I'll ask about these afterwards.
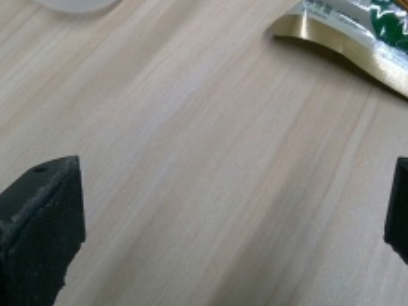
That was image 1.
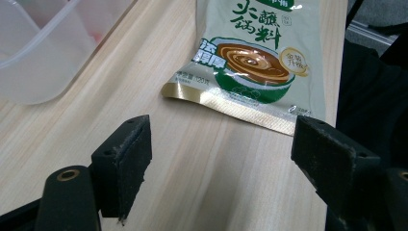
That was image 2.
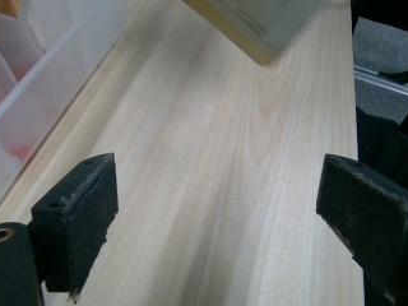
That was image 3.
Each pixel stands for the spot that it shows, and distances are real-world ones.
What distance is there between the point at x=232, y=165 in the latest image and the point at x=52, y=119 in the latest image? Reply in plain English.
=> Around 114mm, point to point.
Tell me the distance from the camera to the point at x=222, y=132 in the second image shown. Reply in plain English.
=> It's 150mm away.
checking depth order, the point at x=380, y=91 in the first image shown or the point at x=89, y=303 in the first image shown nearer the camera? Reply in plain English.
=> Going with the point at x=89, y=303 in the first image shown.
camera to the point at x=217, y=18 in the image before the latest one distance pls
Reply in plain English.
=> It's roughly 173mm from the lens.
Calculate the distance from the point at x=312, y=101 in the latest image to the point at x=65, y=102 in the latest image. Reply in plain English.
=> Approximately 178mm.
